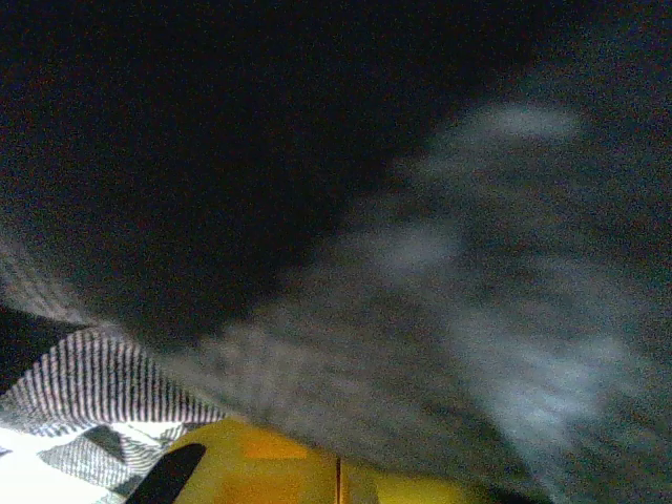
Query: depth of the surface at (401,485)
Answer in inches.
Result: 2.3
Query: What's the distance to the surface at (226,487) from the camera position (inches)?
Result: 2.2
Query: Is it more than 1 inch from the camera to the surface at (318,393)?
Result: Yes
Query: Check: the surface at (375,487) nearer than 5.3 inches to camera?
Result: Yes
Query: Please give distance of the surface at (369,411) from the surface at (401,485). Answer in inches.
Result: 0.5
